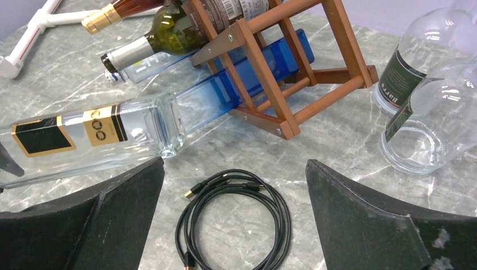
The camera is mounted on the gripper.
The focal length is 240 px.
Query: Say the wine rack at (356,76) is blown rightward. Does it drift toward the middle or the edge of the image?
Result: The edge
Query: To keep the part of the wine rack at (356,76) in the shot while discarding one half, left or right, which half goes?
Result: Left
